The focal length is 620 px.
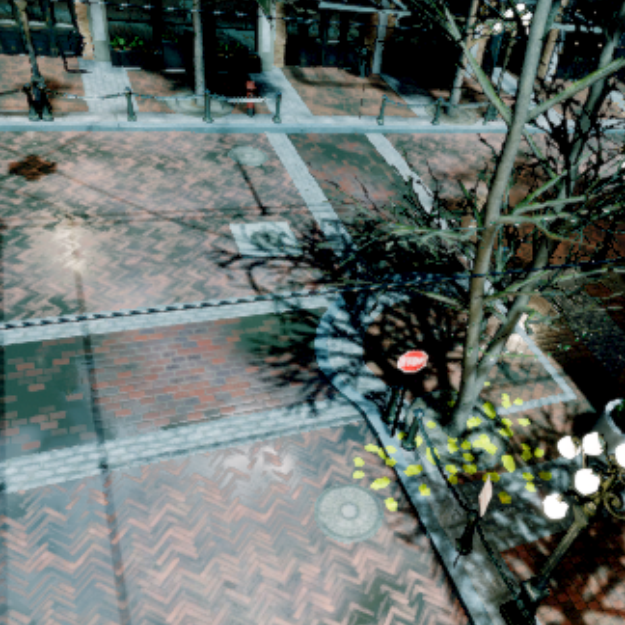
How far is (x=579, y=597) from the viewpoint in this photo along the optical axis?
26.4ft

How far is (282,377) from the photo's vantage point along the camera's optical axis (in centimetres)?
1129

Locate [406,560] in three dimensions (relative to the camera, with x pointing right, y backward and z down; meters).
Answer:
(1.37, -8.54, 3.62)

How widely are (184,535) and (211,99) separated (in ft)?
48.7

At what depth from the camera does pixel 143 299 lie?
498 inches

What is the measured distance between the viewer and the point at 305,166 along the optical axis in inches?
699

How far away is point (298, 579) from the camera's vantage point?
825 cm

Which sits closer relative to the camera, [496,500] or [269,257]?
[496,500]

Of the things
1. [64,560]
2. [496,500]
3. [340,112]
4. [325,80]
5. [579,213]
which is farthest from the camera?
[325,80]

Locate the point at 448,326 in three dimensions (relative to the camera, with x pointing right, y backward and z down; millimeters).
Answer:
(2886, -12680, 332)

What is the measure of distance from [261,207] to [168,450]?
7.67m

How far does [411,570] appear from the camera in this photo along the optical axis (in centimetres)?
842

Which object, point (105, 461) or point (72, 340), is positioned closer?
point (105, 461)

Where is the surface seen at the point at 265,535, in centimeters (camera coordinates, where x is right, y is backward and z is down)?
(-64, -876, 322)

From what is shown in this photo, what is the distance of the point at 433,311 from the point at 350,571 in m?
6.37

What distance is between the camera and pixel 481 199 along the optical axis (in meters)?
17.5

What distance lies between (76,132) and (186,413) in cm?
1037

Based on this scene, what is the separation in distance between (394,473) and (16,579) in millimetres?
5315

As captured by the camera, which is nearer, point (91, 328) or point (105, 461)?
point (105, 461)

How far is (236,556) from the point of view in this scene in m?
8.49

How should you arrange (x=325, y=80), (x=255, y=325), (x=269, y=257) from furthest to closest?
1. (x=325, y=80)
2. (x=269, y=257)
3. (x=255, y=325)

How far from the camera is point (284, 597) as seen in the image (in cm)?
805

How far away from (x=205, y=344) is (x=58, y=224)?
15.9 feet
